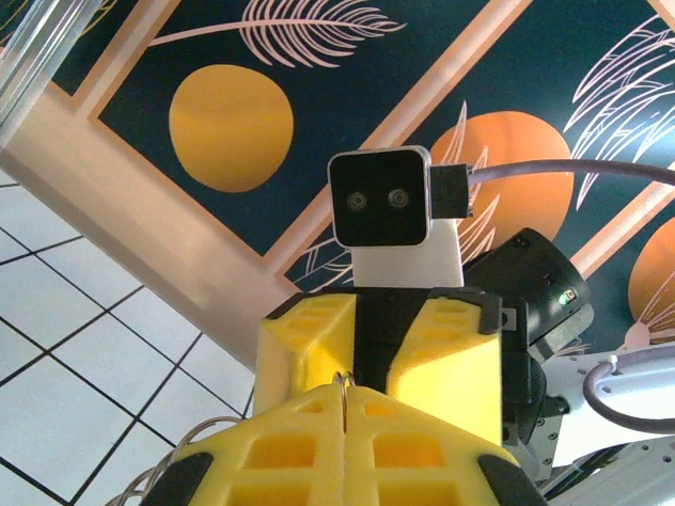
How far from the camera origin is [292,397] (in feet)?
0.352

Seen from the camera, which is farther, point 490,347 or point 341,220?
point 341,220

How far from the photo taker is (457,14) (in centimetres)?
56.0

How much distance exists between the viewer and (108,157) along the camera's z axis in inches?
24.08

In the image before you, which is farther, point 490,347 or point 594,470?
point 594,470

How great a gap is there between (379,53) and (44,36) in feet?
1.456

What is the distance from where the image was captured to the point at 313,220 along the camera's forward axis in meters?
0.633

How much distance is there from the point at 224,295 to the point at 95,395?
294 millimetres

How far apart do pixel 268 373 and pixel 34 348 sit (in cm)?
35.5

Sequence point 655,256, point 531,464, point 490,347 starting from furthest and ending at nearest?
point 655,256 → point 531,464 → point 490,347

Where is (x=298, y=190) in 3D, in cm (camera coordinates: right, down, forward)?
(-5.7, -9.2, 62.2)

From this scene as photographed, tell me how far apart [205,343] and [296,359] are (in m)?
0.495

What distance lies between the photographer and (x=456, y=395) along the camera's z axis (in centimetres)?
10.5

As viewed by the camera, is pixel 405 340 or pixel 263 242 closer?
pixel 405 340

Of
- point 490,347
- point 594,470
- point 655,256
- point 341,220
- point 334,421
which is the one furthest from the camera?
point 655,256

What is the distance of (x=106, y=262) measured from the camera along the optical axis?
1.777 feet

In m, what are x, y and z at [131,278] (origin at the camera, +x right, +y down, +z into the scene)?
(-0.273, 0.033, 0.556)

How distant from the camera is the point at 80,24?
56.0cm

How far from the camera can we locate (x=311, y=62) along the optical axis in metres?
0.578

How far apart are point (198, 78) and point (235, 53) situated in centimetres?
6.3

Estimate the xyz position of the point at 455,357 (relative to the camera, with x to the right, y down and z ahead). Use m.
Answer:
(0.030, 0.026, 0.106)

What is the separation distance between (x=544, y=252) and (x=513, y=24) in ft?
1.519

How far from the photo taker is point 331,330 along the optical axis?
0.129 metres
